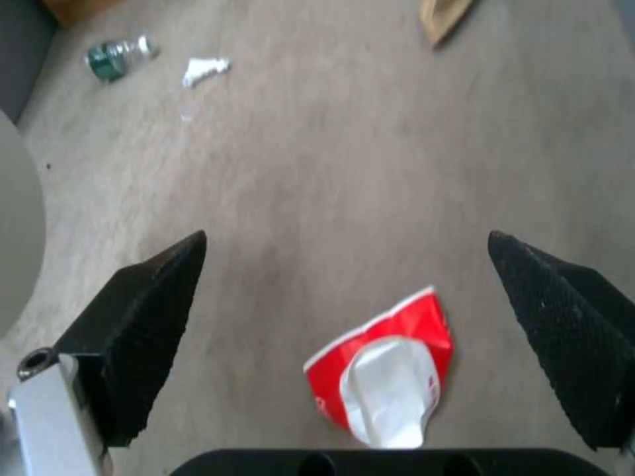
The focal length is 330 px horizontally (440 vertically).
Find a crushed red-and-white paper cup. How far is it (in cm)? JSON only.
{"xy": [376, 379], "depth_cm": 30.1}
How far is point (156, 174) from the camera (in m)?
0.614
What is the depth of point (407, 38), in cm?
52.5
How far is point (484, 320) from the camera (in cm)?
32.9
